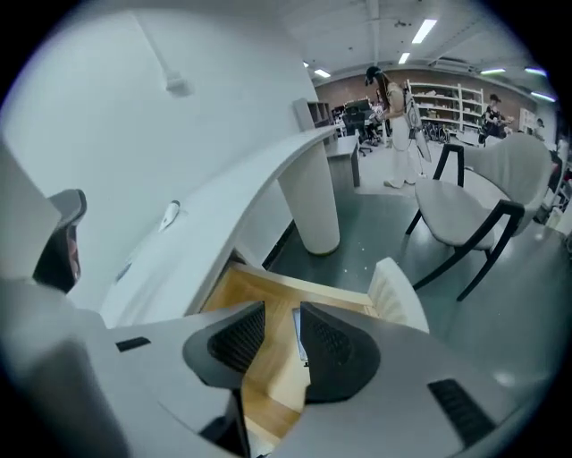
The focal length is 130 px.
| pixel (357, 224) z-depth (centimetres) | 103.4 |
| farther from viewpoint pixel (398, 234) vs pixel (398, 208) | pixel (398, 208) |
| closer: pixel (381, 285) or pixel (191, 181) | pixel (381, 285) |
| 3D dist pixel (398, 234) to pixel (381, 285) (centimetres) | 102.5 |
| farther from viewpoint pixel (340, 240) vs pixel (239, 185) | pixel (340, 240) |
